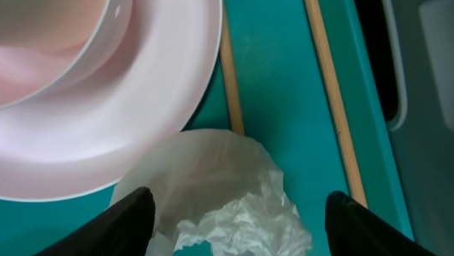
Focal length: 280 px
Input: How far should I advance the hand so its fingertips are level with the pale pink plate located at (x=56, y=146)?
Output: Around 0.052 m forward.
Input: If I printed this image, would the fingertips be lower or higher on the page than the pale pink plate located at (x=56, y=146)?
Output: The fingertips are lower in the image.
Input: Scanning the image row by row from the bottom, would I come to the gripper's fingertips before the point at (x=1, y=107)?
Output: Yes.
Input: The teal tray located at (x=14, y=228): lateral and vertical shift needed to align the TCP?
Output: Adjust 0.130 m to the left and 0.062 m down.
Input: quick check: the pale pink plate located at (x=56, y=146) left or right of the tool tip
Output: Should be left.
